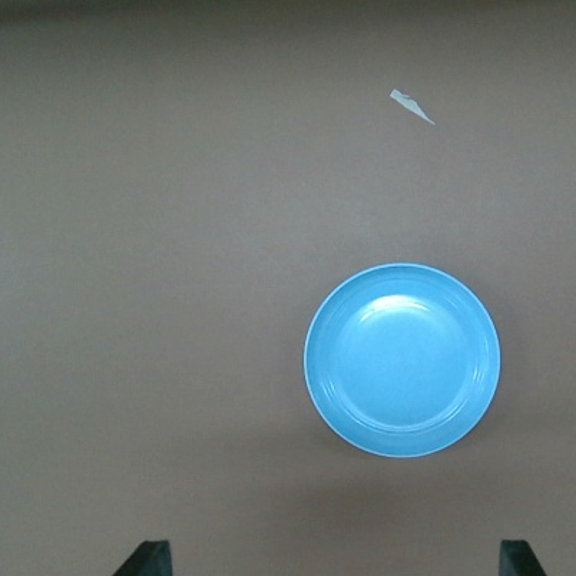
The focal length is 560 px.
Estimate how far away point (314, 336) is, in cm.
56.2
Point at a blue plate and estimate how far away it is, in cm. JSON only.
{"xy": [401, 344], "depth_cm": 57.7}
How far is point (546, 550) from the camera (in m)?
0.59
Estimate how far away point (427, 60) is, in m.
0.56
